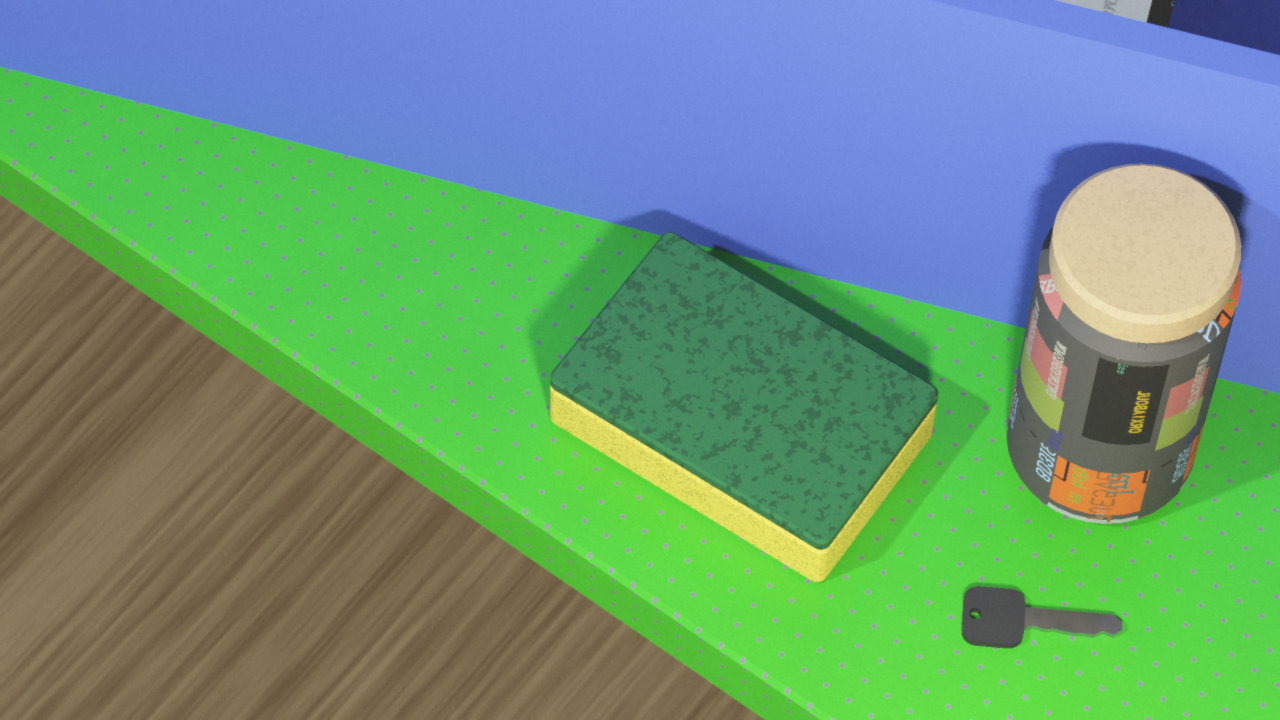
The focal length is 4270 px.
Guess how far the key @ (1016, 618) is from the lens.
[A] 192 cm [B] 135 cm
[B] 135 cm

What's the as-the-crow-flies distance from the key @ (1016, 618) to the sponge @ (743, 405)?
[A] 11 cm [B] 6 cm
[A] 11 cm

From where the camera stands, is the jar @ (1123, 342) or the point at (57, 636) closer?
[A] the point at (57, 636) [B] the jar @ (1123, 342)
[B] the jar @ (1123, 342)

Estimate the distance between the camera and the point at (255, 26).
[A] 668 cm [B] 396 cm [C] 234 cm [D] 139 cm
[D] 139 cm

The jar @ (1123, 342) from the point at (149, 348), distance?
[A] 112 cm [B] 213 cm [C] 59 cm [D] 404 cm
[A] 112 cm

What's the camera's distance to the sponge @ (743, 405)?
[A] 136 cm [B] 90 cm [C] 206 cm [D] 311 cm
[A] 136 cm

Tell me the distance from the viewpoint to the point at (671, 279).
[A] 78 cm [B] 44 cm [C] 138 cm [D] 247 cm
[C] 138 cm

